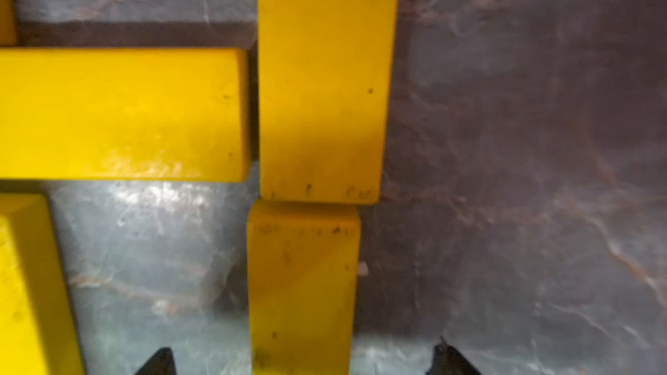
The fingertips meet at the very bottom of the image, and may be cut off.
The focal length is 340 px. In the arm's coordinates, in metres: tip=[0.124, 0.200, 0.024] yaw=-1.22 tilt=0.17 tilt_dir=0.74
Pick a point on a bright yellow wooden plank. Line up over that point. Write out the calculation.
Bright yellow wooden plank: at (301, 291)
Going straight down, the gripper lands at: (304, 359)
Error right in the image ≈ -0.002 m
Error up in the image ≈ 0.022 m
Image right, in the arm's axes = (cos(yaw), sin(yaw)) = (cos(-1.22), sin(-1.22)) = (0.344, -0.939)
Image up, in the arm's axes = (-sin(yaw), cos(yaw)) = (0.939, 0.344)
Move = error right * image right + error up * image up = -0.002 * (0.344, -0.939) + 0.022 * (0.939, 0.344) = (0.020, 0.009) m
New position = tip + move = (0.124, 0.200) + (0.020, 0.009) = (0.144, 0.209) m
Length of the move = sqrt(0.020^2 + 0.009^2) = 0.022 m
Already lined up (within 0.02 m)? 0.022 >= 0.02, so no
